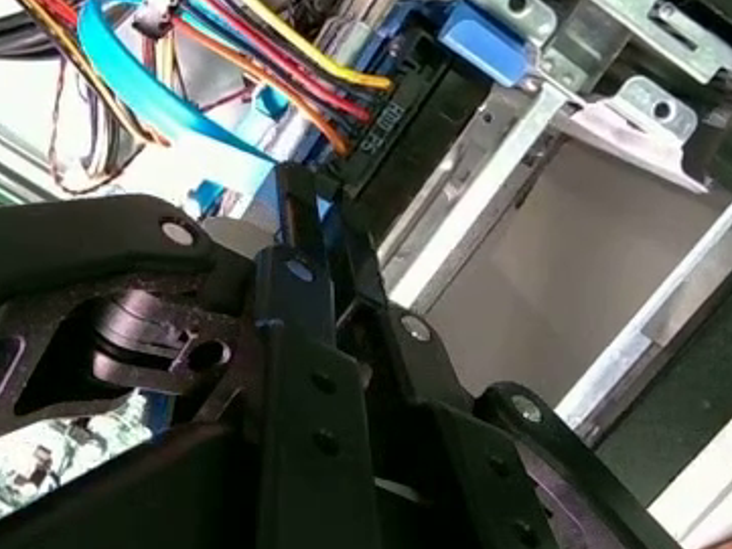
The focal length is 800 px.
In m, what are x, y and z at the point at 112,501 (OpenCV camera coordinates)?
(-0.023, 0.021, 0.071)

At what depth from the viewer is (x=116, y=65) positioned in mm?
149

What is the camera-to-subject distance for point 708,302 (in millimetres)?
170

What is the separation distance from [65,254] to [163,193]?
230 mm

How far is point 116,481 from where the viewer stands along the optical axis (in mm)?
74

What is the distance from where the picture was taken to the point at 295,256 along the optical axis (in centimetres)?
12.7

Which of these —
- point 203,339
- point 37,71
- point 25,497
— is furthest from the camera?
point 25,497

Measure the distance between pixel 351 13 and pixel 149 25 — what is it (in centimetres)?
9.4

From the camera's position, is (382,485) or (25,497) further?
(25,497)

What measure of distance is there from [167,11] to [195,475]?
4.00 inches

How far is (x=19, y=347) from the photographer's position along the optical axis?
0.288 ft

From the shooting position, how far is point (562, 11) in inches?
6.51

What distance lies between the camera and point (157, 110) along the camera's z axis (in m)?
0.15

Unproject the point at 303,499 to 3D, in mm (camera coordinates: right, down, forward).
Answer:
(-6, 21, 74)

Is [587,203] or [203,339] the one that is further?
[587,203]

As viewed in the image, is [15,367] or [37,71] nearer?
[15,367]

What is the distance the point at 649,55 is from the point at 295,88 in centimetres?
7.0

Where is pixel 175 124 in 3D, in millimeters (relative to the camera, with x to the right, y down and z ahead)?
(-37, -29, 154)

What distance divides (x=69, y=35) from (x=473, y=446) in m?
0.18

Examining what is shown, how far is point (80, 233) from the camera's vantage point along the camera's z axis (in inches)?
3.82

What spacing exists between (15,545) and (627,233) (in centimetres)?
19.5

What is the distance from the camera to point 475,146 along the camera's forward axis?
0.17m

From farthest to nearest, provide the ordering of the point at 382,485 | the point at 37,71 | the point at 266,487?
1. the point at 37,71
2. the point at 382,485
3. the point at 266,487
